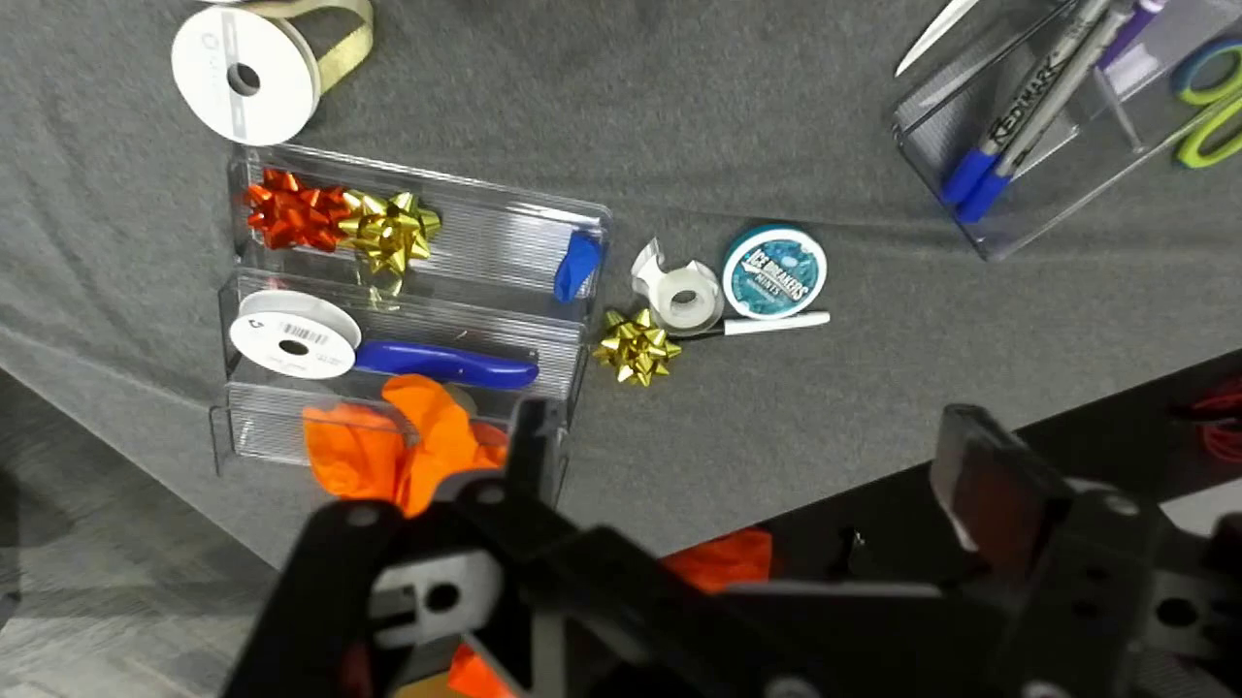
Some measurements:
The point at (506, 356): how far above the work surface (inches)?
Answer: Approximately 1.1 inches
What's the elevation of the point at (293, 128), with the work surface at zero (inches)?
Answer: Approximately 0.8 inches
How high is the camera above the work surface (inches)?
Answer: Approximately 18.9 inches
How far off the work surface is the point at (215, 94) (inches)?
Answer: Approximately 0.8 inches
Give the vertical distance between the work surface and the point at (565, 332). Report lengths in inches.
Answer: Approximately 0.7 inches
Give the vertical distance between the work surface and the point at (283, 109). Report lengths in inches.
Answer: Approximately 0.8 inches
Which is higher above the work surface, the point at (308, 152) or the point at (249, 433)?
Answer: The point at (249, 433)
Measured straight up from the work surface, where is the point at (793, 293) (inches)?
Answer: Approximately 0.7 inches
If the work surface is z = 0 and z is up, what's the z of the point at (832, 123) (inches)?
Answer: Approximately 0.0 inches
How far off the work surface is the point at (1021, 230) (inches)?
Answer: Approximately 1.1 inches
